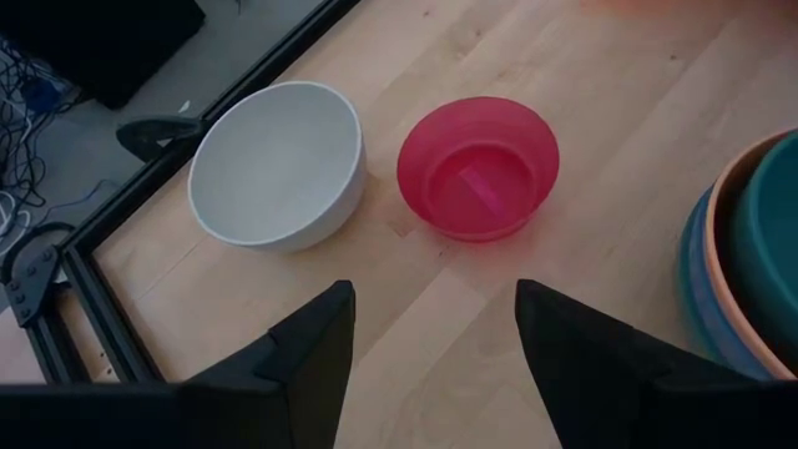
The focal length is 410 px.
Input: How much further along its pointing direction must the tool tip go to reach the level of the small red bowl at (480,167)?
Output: 9.6 inches
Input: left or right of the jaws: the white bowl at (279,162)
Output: Left
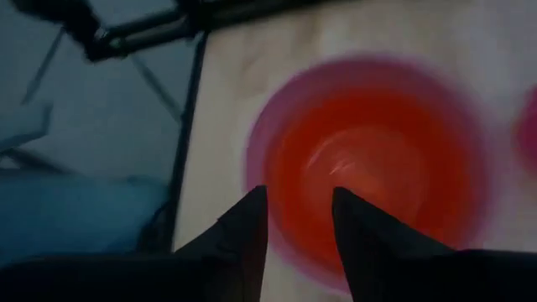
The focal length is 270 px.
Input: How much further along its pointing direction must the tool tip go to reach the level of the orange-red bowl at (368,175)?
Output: 4.0 inches
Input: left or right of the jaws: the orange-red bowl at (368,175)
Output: Right
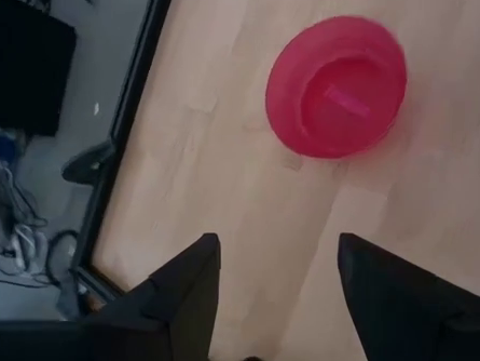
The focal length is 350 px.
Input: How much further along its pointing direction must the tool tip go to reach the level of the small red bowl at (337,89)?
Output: 9.4 inches
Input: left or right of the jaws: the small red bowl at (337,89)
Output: Right
